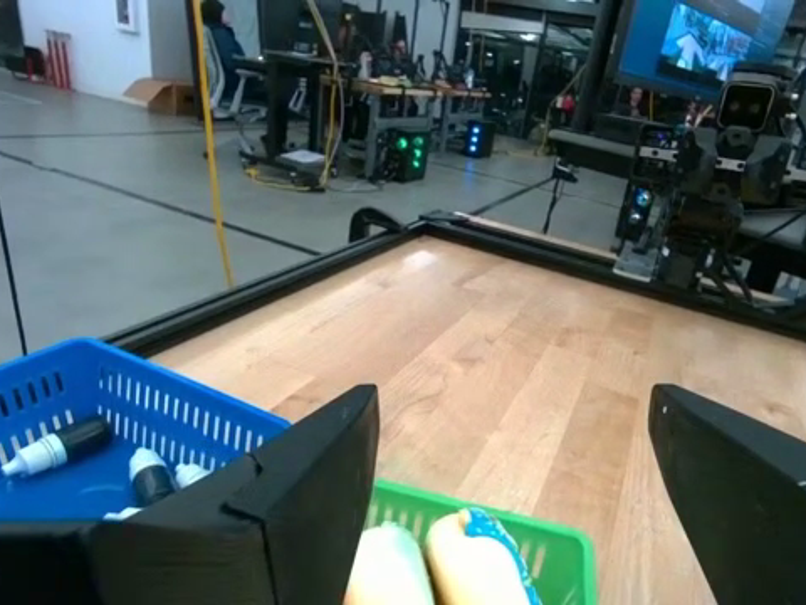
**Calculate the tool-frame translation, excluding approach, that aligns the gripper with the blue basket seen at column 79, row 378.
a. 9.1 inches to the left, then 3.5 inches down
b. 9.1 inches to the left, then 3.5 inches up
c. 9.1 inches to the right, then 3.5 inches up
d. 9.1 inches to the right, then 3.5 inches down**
a.

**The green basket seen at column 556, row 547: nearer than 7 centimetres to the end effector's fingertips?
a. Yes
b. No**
b.

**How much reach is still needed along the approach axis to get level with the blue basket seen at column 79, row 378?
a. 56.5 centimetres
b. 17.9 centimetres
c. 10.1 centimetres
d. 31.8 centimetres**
b.

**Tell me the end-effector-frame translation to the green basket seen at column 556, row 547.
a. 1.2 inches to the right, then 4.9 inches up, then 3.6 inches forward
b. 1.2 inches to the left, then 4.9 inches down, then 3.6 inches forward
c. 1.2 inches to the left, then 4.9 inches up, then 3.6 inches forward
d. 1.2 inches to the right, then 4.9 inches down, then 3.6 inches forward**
d.

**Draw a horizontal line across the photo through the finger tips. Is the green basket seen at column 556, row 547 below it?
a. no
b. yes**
b.

